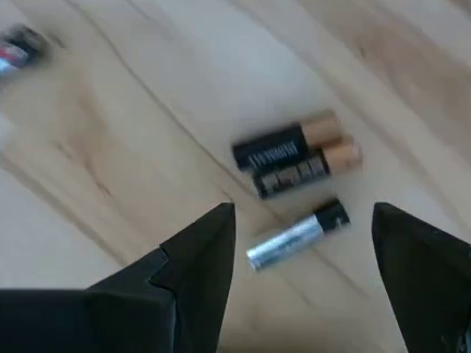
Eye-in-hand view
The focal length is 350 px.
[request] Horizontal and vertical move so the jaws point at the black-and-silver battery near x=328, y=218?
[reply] Right: 0.6 inches, then down: 1.1 inches
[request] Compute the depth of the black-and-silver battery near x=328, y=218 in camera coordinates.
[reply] 6.4 inches
